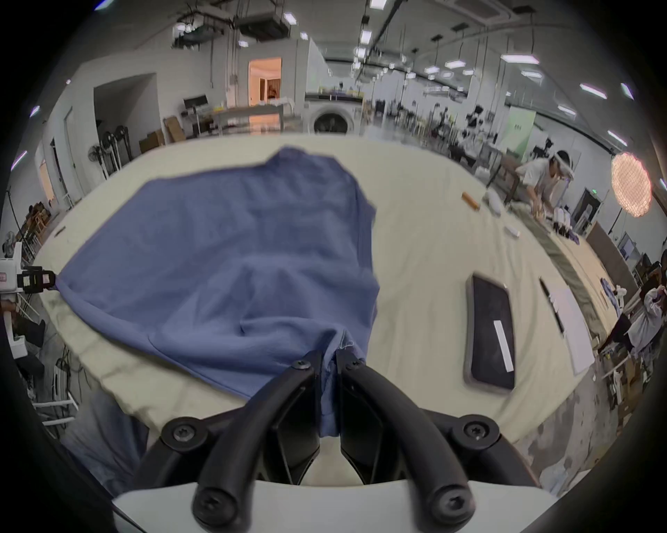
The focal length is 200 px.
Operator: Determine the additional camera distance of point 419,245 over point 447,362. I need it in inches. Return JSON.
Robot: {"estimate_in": 5}
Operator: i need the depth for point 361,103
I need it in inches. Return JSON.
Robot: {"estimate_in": 59}
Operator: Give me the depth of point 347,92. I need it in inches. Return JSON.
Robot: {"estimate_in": 56}
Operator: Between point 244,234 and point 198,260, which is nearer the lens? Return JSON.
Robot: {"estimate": "point 198,260"}
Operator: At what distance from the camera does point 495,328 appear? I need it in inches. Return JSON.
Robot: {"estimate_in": 7}
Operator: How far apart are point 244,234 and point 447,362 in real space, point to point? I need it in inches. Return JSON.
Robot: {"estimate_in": 12}
